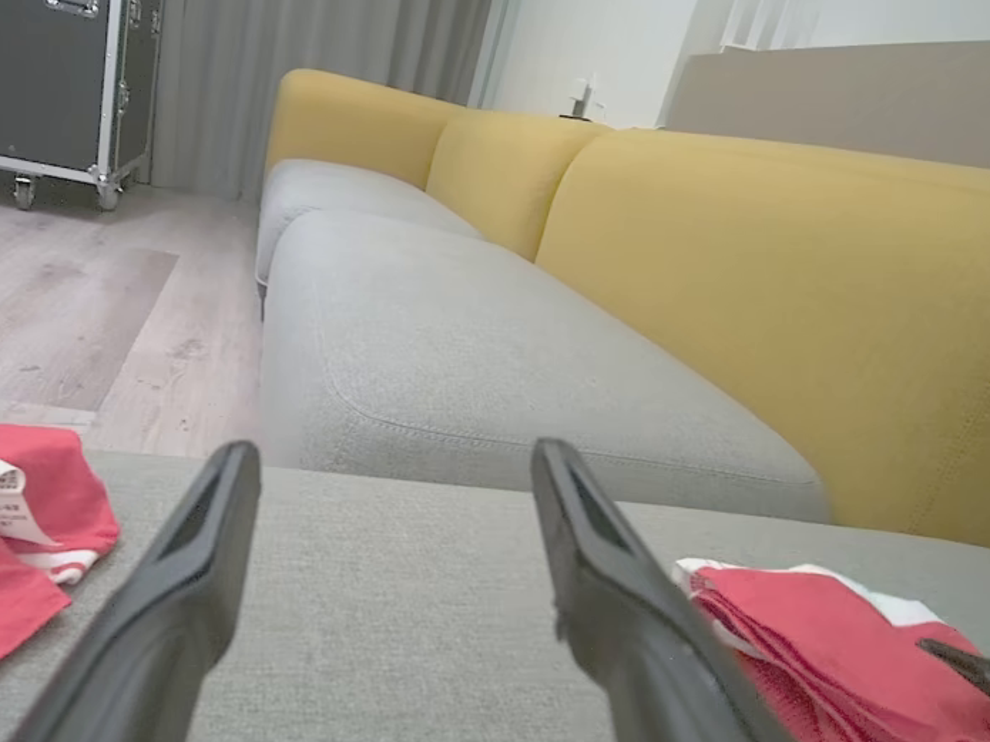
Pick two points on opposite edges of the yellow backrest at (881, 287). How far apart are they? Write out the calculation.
True size ≈ 42.1 cm
Edge pixels: (834, 509), (909, 161)
Size in pixels = sqrt((909 - 834)^2 + (509 - 161)^2) = 356 px
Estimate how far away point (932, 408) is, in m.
0.688
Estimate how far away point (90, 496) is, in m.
0.294
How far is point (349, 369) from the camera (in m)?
0.680
